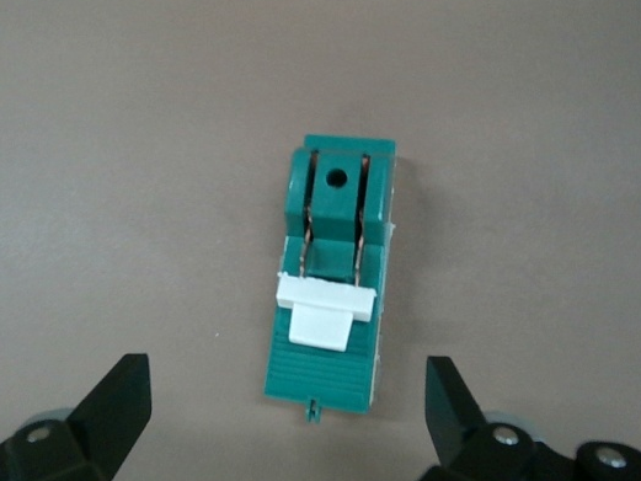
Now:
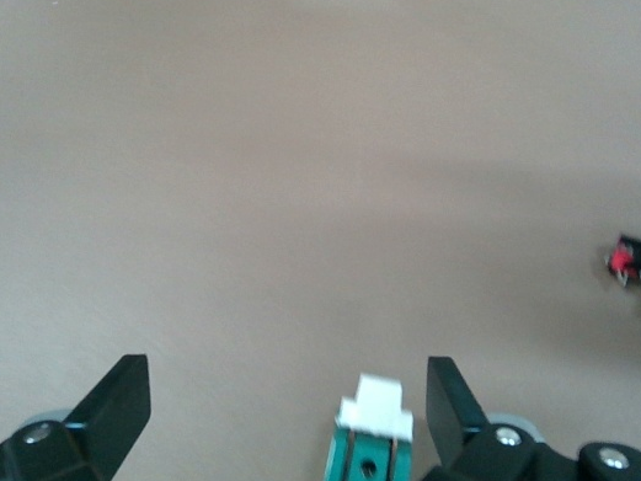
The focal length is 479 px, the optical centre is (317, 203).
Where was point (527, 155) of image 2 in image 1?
out of view
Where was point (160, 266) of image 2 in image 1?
[88, 28]
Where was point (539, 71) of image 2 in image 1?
out of view
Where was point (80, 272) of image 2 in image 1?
out of view
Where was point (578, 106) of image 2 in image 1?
out of view
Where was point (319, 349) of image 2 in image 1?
[283, 87]
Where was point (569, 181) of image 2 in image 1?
out of view
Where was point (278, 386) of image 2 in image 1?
[239, 133]
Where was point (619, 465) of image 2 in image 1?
on the gripper
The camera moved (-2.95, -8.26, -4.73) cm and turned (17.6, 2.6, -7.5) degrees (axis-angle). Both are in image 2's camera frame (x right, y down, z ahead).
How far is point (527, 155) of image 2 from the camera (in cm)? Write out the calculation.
In image 1: out of view, so can't triangulate
Depth by eye ≈ 40.3 cm
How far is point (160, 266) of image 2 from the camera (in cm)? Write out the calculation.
In image 1: (88, 28)
Lens distortion: small
With the camera's turn undone = (88, 28) rotated by (-17.6, -2.6, 7.5) degrees = (92, 152)
Shift in y = 152 − 266 = -114 px
Pixels from centre = 152 − 203 = -51 px
Depth = (focal length × move down − pixels from centre × move ahead) / shift = (479 × (-8.26) − (-51) × (-4.73)) / (-114) = (-3956.54 − 241.23) / (-114) = -4197.77 / (-114) = 36.8 cm
